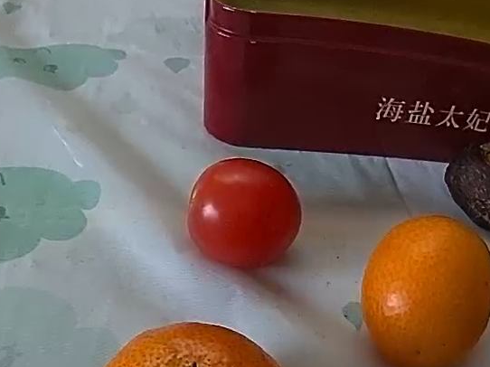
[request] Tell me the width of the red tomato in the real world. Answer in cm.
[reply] 3.0 centimetres
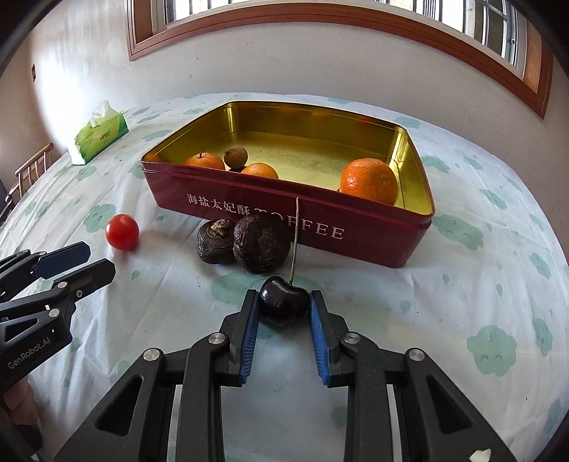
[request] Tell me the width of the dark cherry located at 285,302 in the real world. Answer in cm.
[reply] 2.6 centimetres
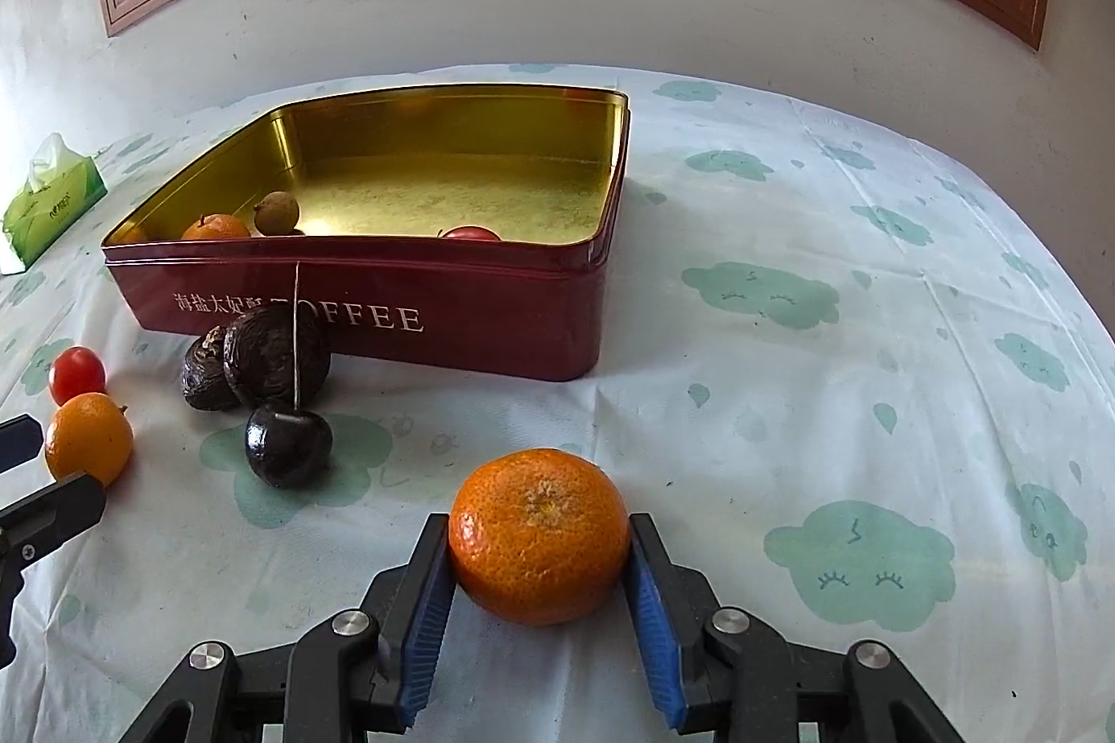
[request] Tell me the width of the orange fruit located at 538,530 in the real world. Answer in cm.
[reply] 3.8 centimetres
